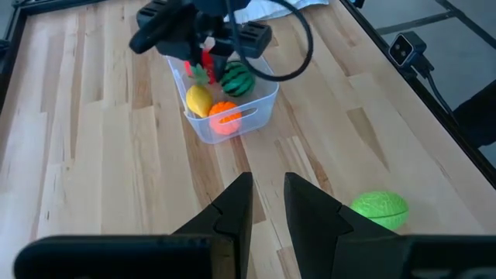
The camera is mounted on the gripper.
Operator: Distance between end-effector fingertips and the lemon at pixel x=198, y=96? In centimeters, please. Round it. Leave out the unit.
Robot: 31
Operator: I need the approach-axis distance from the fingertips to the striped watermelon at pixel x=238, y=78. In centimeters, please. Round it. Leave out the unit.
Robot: 32
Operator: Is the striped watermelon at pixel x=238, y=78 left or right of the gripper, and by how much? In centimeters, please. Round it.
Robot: left 3
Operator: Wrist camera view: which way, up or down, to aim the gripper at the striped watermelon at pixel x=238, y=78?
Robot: up
